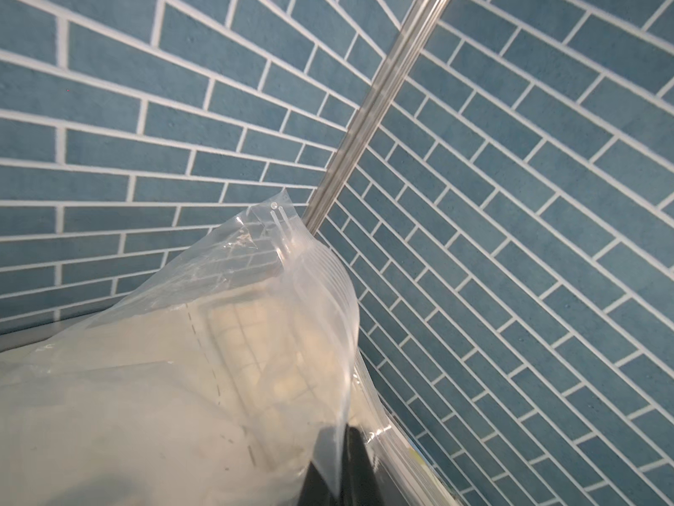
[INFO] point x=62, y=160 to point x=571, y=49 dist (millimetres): 592
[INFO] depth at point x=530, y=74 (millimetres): 408
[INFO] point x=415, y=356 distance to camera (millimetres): 559
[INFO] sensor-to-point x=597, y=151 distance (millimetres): 377
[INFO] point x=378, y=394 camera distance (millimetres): 618
